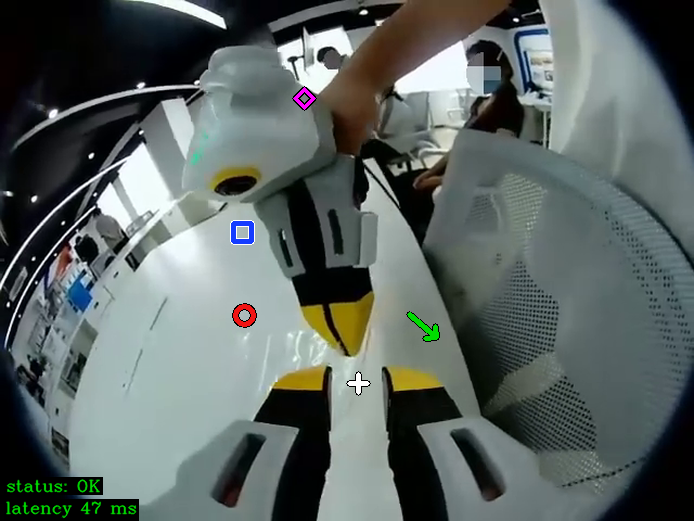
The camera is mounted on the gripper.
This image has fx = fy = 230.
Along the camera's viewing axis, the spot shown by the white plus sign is 19 cm out.
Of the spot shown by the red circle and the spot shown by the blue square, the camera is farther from the spot shown by the blue square.
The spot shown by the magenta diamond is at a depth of 9 cm.
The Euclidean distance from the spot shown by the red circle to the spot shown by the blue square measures 29 cm.
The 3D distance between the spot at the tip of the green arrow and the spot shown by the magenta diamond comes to 22 cm.
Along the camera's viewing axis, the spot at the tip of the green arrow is 21 cm out.
